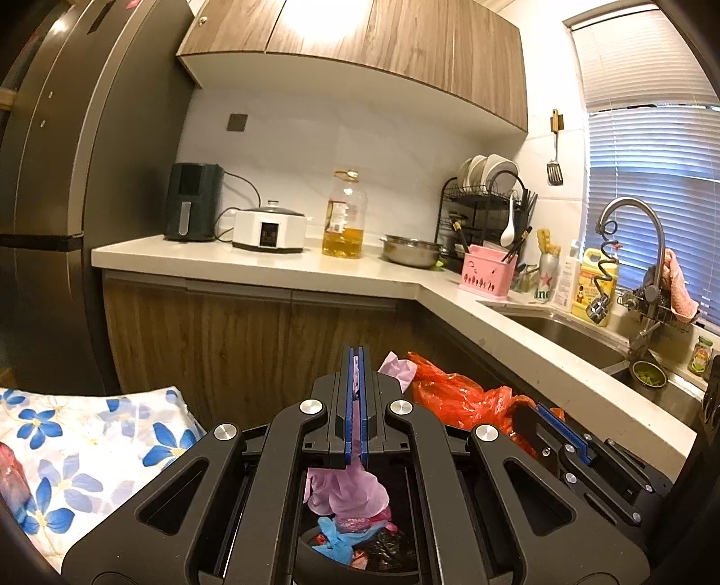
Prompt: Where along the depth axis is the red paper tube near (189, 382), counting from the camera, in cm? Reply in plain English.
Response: I don't see a red paper tube.

Prompt: pale L-shaped tabletop visible?
Response: Yes.

Prompt: Compute the norm of the vector from pixel (304, 308) to pixel (291, 335). I need it in cm. Reply in plain English.
Response: The vector from pixel (304, 308) to pixel (291, 335) has a length of 8.4 centimeters.

Prompt: Give a pixel on a pink utensil basket, and its distance along the optical axis in cm.
Response: (488, 269), 71.0 centimeters

Prompt: How far away from the viewer does the white cooker sit, in cm? Reply in plain English.
Response: Measured from the camera, the white cooker is 85.8 centimeters away.

Prompt: Is an oil bottle in the frame?
Response: Yes.

